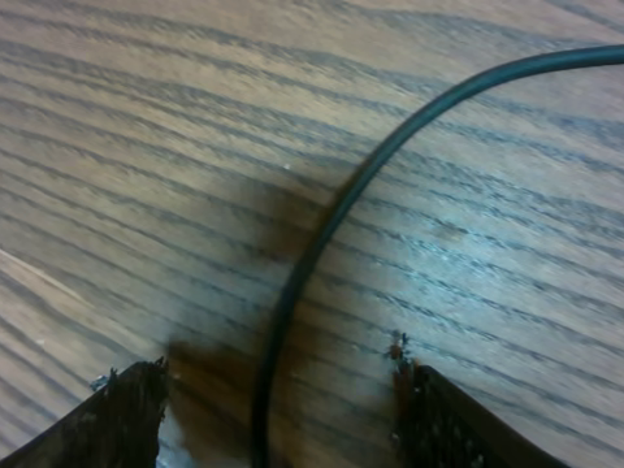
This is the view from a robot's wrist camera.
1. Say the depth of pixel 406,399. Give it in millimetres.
Approximately 101 mm
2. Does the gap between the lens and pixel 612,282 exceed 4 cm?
Yes
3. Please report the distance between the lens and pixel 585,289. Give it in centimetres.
Approximately 10.2 cm
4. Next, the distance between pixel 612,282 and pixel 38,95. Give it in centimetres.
Approximately 15.4 cm
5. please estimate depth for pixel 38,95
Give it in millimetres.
Approximately 111 mm
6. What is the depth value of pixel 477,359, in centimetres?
Approximately 10.1 cm
